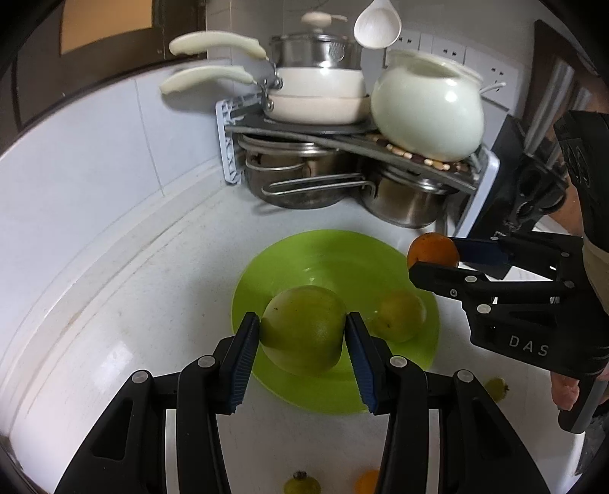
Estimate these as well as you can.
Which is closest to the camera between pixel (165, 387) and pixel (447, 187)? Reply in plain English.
I'd say pixel (165, 387).

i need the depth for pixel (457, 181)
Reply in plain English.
It's roughly 8.6in from the lens.

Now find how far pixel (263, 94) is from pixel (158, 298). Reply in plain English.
My estimate is 12.6in.

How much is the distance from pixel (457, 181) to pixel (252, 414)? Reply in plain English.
About 12.8in.

